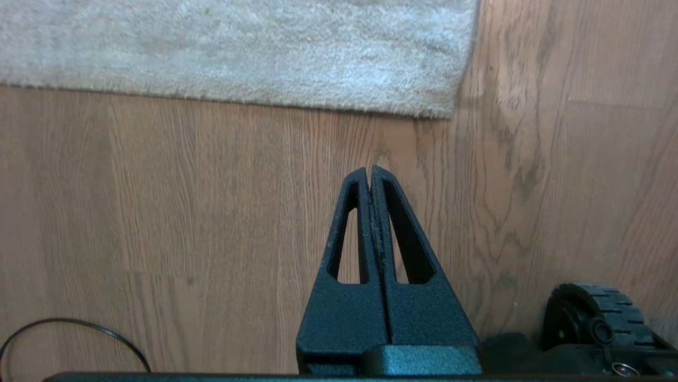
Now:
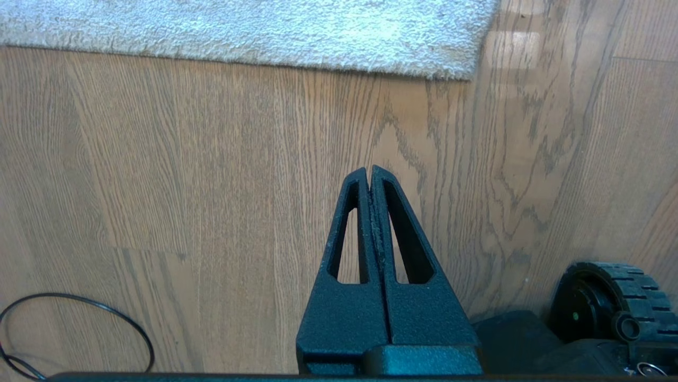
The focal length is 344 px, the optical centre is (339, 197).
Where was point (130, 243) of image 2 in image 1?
[142, 267]
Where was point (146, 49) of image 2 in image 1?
[177, 92]
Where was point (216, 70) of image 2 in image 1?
[235, 110]
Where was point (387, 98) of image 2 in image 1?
[381, 134]
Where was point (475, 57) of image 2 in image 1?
[454, 100]
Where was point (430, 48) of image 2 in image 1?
[415, 91]
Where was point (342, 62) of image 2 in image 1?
[342, 103]
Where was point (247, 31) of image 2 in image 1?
[263, 78]
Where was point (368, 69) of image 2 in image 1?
[365, 109]
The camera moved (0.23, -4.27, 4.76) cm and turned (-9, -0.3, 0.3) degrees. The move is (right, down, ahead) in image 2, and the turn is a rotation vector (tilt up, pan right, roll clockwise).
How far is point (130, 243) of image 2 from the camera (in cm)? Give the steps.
In image 1: (142, 267)
Lens distortion: small
Corrected for the turn = (142, 267) rotated by (9, 0.3, -0.3) degrees = (148, 213)
Shift in y = 213 − 243 = -30 px
Pixels from centre = 213 − 197 = 16 px
Depth = (focal length × move down − pixels from centre × move ahead) / shift = (344 × (-4.27) − 16 × 4.76) / (-30) = (-1468.88 − 76.16) / (-30) = -1545.04 / (-30) = 51.5 cm
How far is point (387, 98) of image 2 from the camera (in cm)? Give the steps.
In image 1: (381, 134)
Lens distortion: small
Corrected for the turn = (381, 134) rotated by (9, 0.3, -0.3) degrees = (384, 76)
Shift in y = 76 − 98 = -22 px
Pixels from centre = 76 − 197 = -121 px
Depth = (focal length × move down − pixels from centre × move ahead) / shift = (344 × (-4.27) − (-121) × 4.76) / (-22) = (-1468.88 − (-575.96)) / (-22) = -892.92 / (-22) = 40.6 cm
